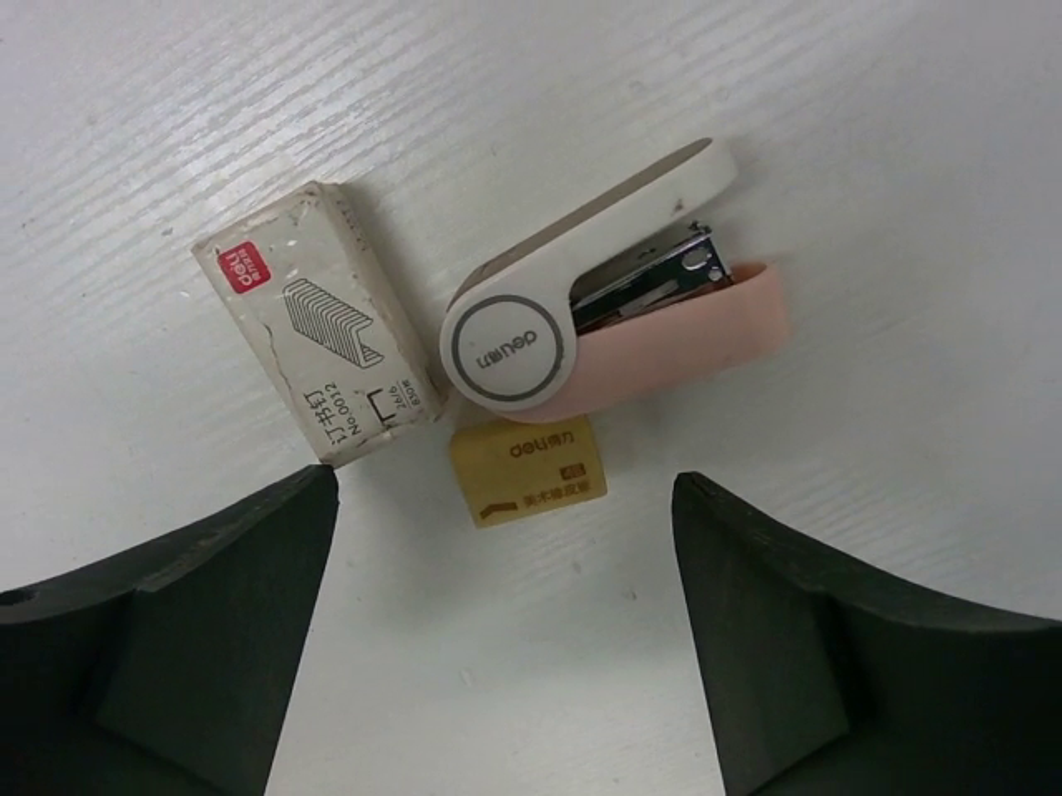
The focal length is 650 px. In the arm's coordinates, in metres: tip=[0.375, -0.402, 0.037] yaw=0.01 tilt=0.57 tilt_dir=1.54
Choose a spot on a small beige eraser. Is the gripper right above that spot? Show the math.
Small beige eraser: at (528, 470)
Where the gripper would land: (500, 481)
Gap right in the picture ≈ 0.006 m
Gap up in the picture ≈ 0.004 m
Picture right, in the arm's axes = (cos(yaw), sin(yaw)) = (cos(0.01), sin(0.01)) = (1.000, 0.010)
Picture up, in the arm's axes = (-sin(yaw), cos(yaw)) = (-0.010, 1.000)
Move = gap right × picture right + gap up × picture up = 0.006 × (1.000, 0.010) + 0.004 × (-0.010, 1.000) = (0.006, 0.004) m
Goal = tip + move = (0.375, -0.402) + (0.006, 0.004) = (0.381, -0.398) m
Distance to move = √(0.006² + 0.004²) = 0.007 m
Lined up (within 0.02 m)? 0.007 < 0.02, so yes
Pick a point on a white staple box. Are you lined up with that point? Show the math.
White staple box: at (316, 315)
Where the gripper would land: (500, 481)
Gap right in the picture ≈ -0.038 m
Gap up in the picture ≈ 0.039 m
Picture right, in the arm's axes = (cos(yaw), sin(yaw)) = (cos(0.01), sin(0.01)) = (1.000, 0.010)
Picture up, in the arm's axes = (-sin(yaw), cos(yaw)) = (-0.010, 1.000)
Move = gap right × picture right + gap up × picture up = -0.038 × (1.000, 0.010) + 0.039 × (-0.010, 1.000) = (-0.038, 0.039) m
Goal = tip + move = (0.375, -0.402) + (-0.038, 0.039) = (0.337, -0.363) m
Distance to move = √((-0.038)² + 0.039²) = 0.054 m
Lined up (within 0.02 m)? 0.054 ≥ 0.02, so no
